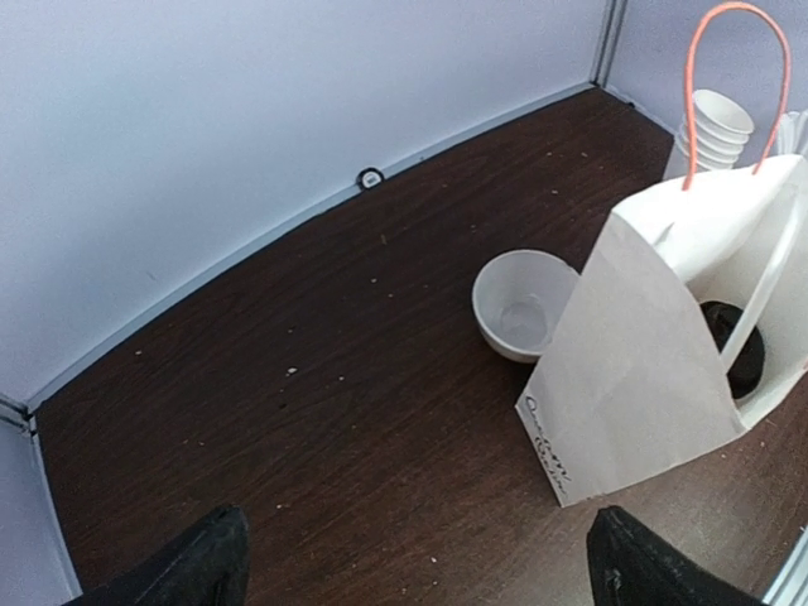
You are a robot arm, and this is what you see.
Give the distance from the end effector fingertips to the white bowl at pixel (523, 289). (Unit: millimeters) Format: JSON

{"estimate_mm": 371}

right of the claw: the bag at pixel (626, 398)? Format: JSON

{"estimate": true}

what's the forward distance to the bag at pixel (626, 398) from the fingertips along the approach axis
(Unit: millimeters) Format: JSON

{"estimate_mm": 106}

